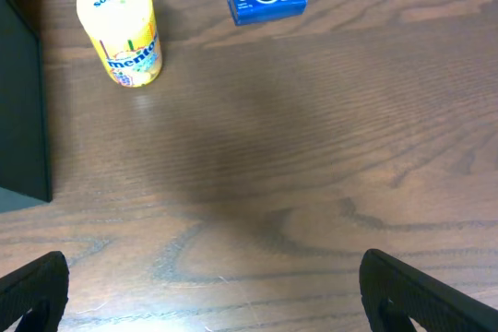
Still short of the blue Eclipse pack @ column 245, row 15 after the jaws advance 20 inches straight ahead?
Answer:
No
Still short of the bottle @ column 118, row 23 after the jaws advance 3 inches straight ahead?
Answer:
Yes
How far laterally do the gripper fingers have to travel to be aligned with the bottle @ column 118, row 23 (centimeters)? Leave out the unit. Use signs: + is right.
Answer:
-6.8
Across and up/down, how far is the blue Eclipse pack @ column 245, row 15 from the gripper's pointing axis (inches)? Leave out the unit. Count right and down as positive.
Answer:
(1.4, -3.3)
